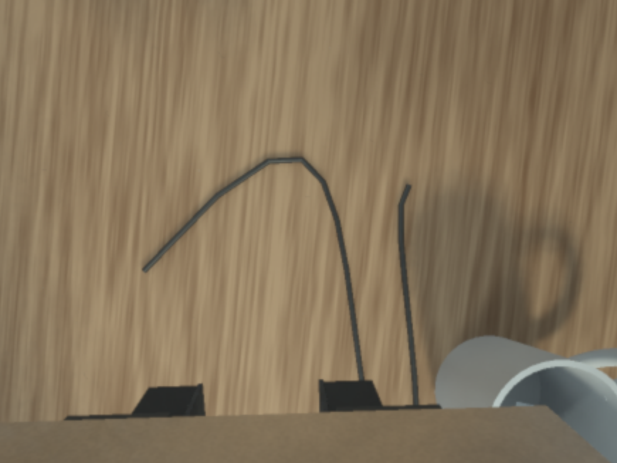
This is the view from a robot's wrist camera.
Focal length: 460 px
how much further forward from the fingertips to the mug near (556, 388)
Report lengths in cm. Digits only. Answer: 12.5
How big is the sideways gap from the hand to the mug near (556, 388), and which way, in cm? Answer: 16.4 to the right
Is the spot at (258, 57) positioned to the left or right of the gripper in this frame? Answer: left
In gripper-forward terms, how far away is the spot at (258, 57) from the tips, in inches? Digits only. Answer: 7.4
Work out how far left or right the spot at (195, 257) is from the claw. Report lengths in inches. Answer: 2.0 to the left
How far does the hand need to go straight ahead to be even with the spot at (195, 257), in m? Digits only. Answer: 0.165
